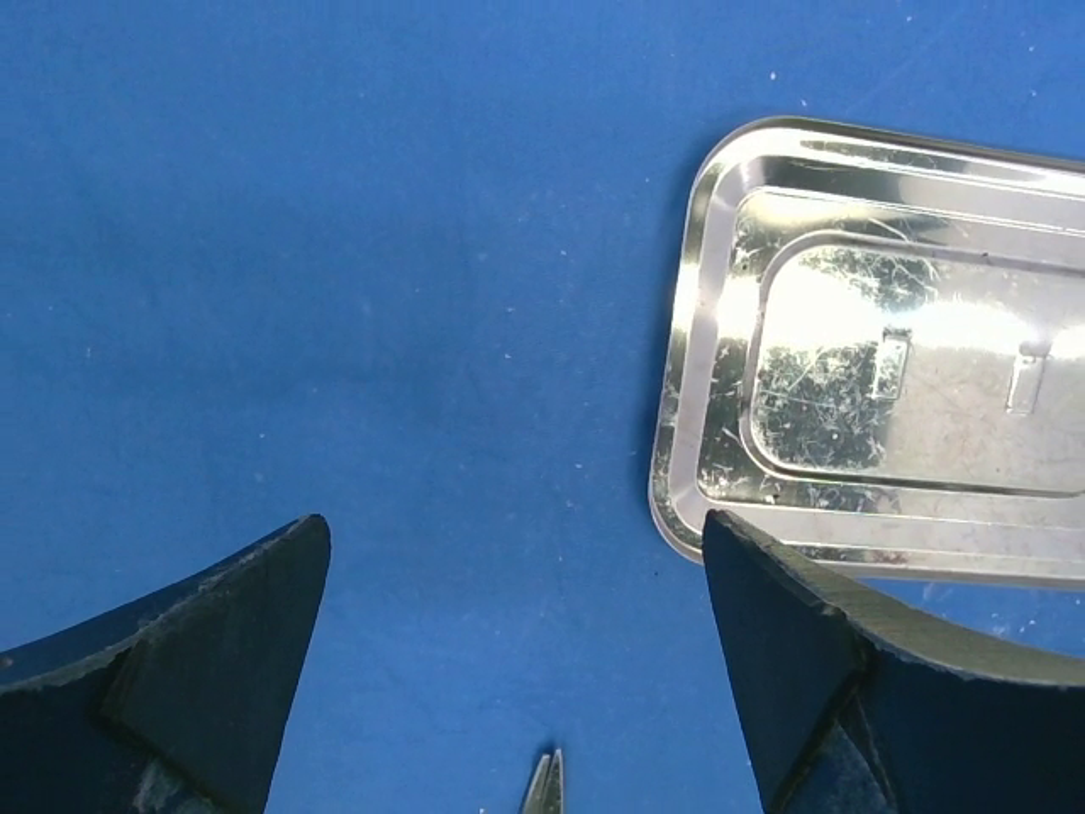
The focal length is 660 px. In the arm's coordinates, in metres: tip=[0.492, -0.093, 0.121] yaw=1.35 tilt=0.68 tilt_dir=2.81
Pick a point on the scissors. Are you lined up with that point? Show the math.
Scissors: pixel (548, 780)
Where the gripper would land if lowered vertically: (504, 435)
Offset right in the picture ≈ 0.016 m
Offset up in the picture ≈ -0.142 m
Picture right, in the arm's axes = (cos(yaw), sin(yaw)) = (cos(1.35), sin(1.35)) = (0.219, 0.976)
Picture up, in the arm's axes = (-sin(yaw), cos(yaw)) = (-0.976, 0.219)
Move = offset right × picture right + offset up × picture up = 0.016 × (0.219, 0.976) + (-0.142) × (-0.976, 0.219) = (0.142, -0.015) m
Target = tip + move = (0.492, -0.093) + (0.142, -0.015) = (0.634, -0.108) m
Length of the move = √(0.142² + (-0.015)²) = 0.143 m
Lined up (within 0.02 m)? 0.143 ≥ 0.02, so no
